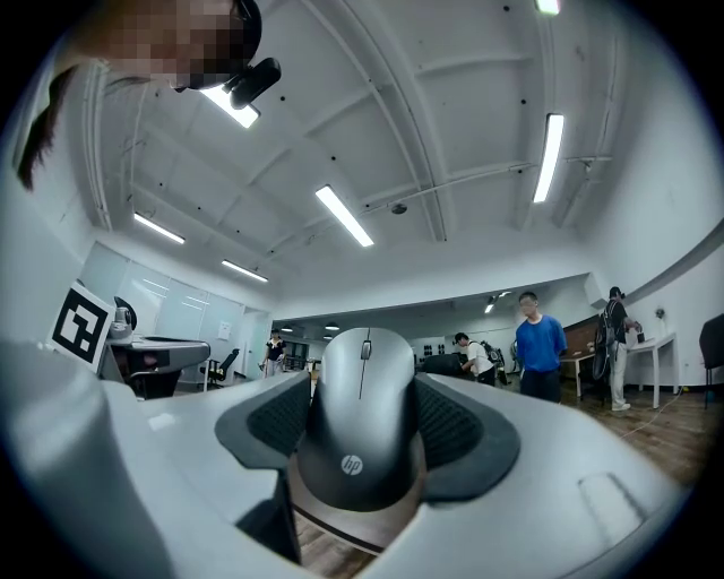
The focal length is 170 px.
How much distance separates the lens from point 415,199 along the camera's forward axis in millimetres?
2714

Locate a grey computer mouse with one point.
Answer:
(362, 417)

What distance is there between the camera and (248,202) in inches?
111.55

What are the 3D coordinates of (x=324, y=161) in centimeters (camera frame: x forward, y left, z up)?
(216.6, 58.4, 192.4)

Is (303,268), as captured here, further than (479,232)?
Yes

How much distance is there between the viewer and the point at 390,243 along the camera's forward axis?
13.003 ft

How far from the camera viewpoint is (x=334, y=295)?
4.348 meters

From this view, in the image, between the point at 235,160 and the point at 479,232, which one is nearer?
the point at 235,160

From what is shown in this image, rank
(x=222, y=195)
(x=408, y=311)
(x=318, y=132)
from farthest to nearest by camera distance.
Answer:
(x=408, y=311) → (x=222, y=195) → (x=318, y=132)

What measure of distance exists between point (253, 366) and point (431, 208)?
21.808ft

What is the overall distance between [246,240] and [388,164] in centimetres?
387.0

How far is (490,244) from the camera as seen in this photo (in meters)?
2.872

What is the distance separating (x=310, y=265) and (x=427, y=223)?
11.782 feet

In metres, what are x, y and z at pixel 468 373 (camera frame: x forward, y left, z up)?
(1.184, -0.866, -0.691)

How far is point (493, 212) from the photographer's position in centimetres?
261.9

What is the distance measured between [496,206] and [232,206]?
204.89 inches

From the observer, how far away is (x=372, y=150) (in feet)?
6.614

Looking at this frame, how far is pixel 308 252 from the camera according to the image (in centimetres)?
451.8
